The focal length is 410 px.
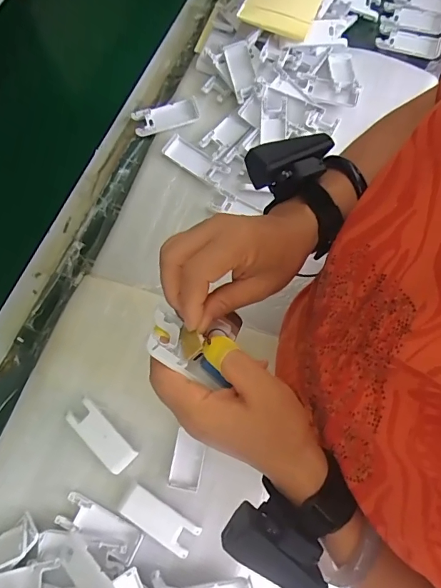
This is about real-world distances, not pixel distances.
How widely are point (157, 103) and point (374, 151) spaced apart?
15.78 inches

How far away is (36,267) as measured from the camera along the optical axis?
1.975ft

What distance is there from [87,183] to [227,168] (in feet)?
0.720

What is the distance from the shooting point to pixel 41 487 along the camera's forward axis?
52.6 cm

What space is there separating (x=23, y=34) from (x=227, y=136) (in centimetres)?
60.1

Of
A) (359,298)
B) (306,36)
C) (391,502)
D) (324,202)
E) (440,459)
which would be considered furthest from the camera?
(306,36)

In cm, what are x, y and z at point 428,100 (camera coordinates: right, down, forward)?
(18.5, -17.3, 36.4)

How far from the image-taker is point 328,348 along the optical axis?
11.56 inches

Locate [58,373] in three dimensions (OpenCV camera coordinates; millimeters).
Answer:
(-214, 105, 543)

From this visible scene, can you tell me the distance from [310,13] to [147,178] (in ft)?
1.341

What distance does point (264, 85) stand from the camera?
0.621m

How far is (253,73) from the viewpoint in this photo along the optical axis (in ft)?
2.051

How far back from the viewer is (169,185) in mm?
629

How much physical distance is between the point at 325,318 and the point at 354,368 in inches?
2.01

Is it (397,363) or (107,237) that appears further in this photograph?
(107,237)

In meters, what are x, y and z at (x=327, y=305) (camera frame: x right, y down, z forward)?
(0.079, 0.008, 0.304)

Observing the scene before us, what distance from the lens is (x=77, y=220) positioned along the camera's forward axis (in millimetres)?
617

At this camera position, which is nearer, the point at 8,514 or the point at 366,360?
the point at 366,360

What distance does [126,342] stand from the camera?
58.3cm

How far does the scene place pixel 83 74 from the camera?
3.271 ft

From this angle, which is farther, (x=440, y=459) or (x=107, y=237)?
(x=107, y=237)

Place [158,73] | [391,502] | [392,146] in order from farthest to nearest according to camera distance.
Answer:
[158,73]
[392,146]
[391,502]

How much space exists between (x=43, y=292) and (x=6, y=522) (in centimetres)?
29.9
